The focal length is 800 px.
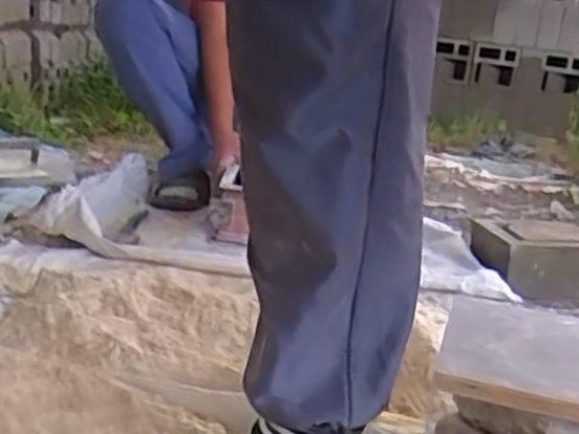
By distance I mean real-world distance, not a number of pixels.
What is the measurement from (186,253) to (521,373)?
2.548ft

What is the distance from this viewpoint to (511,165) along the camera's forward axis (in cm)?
264.3

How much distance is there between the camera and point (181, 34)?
1.657 metres

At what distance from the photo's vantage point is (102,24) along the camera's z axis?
5.353 feet

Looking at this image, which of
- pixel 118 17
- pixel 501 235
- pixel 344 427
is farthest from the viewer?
pixel 118 17

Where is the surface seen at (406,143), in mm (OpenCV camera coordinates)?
(84, -53, 577)

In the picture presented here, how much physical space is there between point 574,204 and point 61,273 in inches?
52.01

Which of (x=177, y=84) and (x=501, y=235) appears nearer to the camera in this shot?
(x=501, y=235)

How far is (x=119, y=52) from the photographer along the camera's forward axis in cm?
161.4

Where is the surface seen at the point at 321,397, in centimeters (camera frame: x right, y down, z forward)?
(2.4, 13.8, 60.9)

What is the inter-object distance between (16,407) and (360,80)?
1.650 ft

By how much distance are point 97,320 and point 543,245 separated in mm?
802

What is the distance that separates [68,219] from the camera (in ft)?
4.406

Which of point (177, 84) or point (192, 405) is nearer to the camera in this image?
point (192, 405)

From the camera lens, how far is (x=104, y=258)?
4.242ft

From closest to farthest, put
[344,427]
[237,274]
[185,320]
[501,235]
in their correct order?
[344,427]
[185,320]
[237,274]
[501,235]

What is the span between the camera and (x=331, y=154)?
1.755 ft

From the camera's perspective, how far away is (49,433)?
0.773 meters

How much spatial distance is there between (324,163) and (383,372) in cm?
18.8

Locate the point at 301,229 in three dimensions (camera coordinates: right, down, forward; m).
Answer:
(0.008, 0.008, 0.547)

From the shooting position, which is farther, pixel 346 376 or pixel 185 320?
pixel 185 320

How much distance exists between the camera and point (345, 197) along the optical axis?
0.553m

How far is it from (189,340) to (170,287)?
0.597 feet
